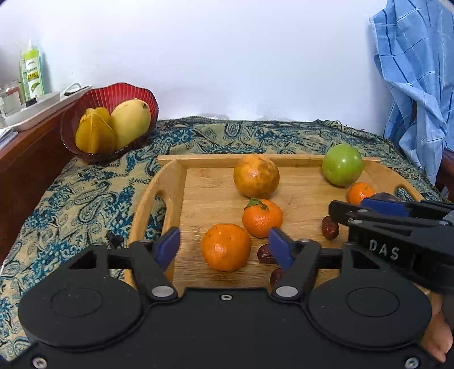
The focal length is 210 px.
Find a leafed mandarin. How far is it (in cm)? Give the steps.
Position in the image: (262, 218)
Edges: (243, 212), (281, 225)
Size in the image = √((281 - 243)² + (225 - 212)²) = 40 px
True size ≈ 3.9 cm
Depth = focal length × true size / size in the image = 210 × 3.9 / 40 = 20.5 cm
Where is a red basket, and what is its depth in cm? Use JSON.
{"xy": [93, 96], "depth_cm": 40.9}
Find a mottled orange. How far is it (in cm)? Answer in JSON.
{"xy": [256, 176], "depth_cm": 22.5}
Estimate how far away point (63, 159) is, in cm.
37.2
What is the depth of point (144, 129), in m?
0.365
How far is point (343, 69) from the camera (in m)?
0.522
